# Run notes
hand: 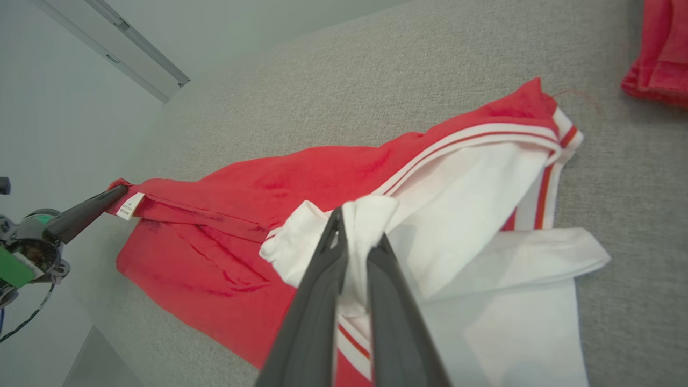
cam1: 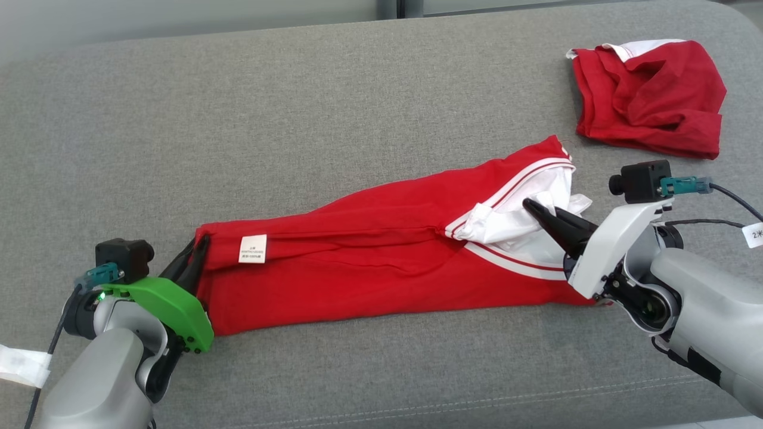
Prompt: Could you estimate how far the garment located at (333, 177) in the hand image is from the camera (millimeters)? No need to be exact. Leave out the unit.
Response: 180

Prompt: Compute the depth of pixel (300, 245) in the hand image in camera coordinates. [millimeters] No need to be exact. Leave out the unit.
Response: 139

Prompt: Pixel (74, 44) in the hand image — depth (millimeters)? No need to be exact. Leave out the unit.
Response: 685

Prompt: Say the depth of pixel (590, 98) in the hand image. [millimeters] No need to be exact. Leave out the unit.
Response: 140

